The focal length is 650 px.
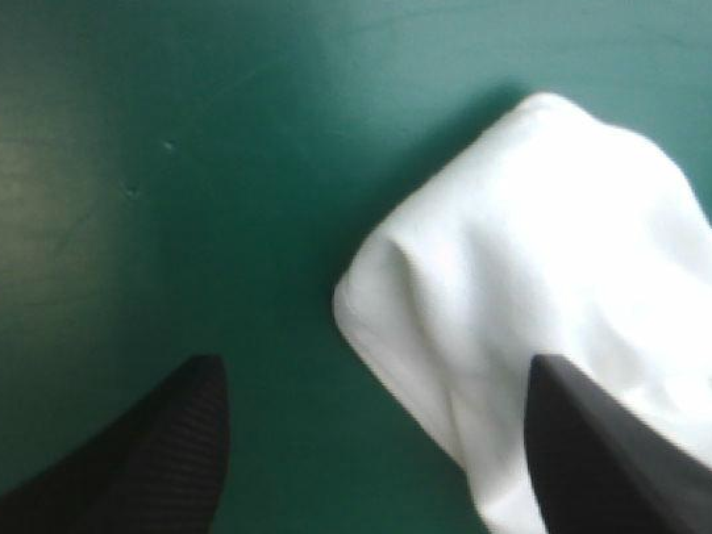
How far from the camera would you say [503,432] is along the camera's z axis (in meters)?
0.159

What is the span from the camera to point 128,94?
137mm

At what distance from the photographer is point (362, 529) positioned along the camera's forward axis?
18.4 cm

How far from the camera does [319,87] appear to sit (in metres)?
0.141

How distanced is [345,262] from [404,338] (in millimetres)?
23

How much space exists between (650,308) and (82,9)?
14.1cm

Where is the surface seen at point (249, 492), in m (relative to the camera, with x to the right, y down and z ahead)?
(-0.028, 0.059, 0.176)

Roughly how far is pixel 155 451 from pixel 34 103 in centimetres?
8.5

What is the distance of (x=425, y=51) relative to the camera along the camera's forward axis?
14.1 cm

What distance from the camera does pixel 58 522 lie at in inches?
2.77

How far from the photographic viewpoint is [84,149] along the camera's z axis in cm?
14.0

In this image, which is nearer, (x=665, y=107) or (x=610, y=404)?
(x=610, y=404)

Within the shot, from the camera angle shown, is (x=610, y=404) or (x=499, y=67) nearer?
(x=610, y=404)

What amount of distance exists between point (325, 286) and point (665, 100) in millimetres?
92

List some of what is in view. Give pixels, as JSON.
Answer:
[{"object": "shirt", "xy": [579, 250]}]

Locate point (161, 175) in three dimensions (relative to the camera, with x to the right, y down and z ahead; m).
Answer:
(-0.043, -0.020, 0.144)

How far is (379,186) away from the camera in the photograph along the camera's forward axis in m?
0.151
